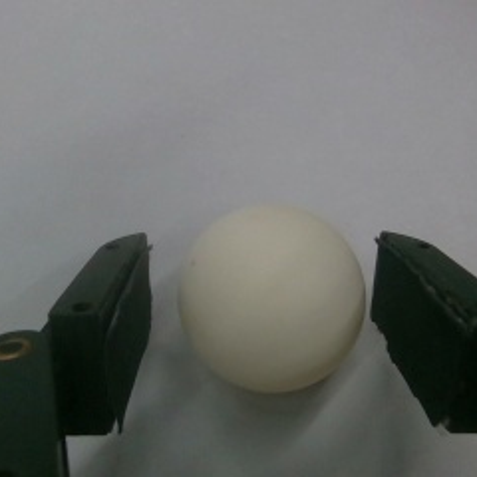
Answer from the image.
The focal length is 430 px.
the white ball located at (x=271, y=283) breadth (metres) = 0.034
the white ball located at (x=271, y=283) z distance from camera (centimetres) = 7.9
